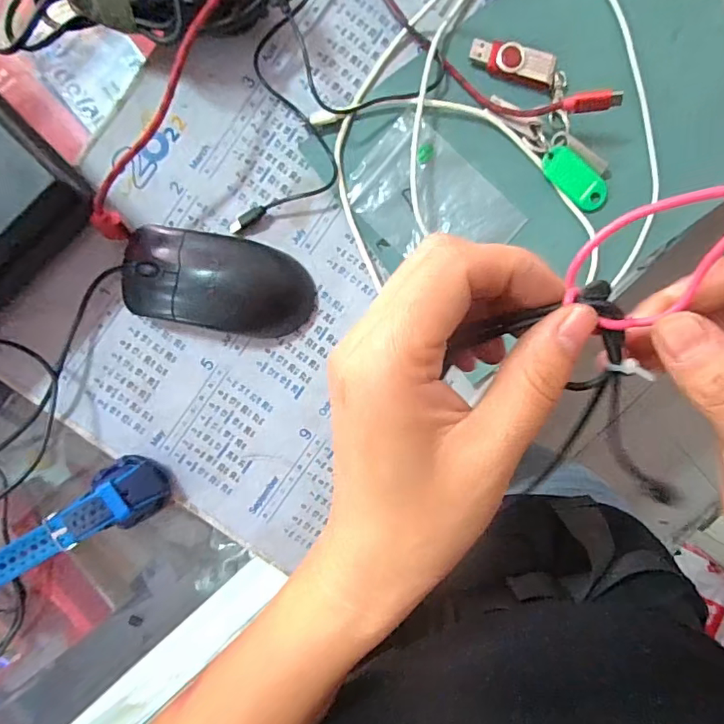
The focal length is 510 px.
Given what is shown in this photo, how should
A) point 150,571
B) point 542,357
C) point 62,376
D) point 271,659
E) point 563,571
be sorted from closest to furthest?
point 542,357 → point 271,659 → point 563,571 → point 62,376 → point 150,571

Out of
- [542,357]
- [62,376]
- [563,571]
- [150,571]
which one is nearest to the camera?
[542,357]

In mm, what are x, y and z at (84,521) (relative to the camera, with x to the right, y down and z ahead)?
(-164, 98, 323)

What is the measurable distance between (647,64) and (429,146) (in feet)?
0.477

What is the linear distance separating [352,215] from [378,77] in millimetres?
87

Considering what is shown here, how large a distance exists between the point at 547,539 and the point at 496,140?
259 millimetres

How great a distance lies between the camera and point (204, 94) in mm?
343

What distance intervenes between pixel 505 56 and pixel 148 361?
0.965 ft

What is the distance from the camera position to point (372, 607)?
0.156m

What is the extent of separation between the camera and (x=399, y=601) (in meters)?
0.154

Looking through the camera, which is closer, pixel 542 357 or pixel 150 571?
pixel 542 357

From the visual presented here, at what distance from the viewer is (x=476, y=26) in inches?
12.92

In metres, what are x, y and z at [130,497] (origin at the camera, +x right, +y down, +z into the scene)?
(-0.138, 0.085, 0.326)

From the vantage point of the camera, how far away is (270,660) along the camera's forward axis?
0.560 feet

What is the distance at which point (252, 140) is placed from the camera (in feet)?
1.122

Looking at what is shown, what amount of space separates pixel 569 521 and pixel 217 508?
0.772 ft

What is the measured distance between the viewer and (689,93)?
12.39 inches

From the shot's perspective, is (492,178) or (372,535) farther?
(492,178)

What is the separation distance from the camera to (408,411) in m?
0.132

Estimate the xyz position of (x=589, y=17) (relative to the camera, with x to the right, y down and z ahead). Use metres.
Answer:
(0.145, -0.214, 0.321)

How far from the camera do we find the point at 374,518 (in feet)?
0.477

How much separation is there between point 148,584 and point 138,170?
490 mm
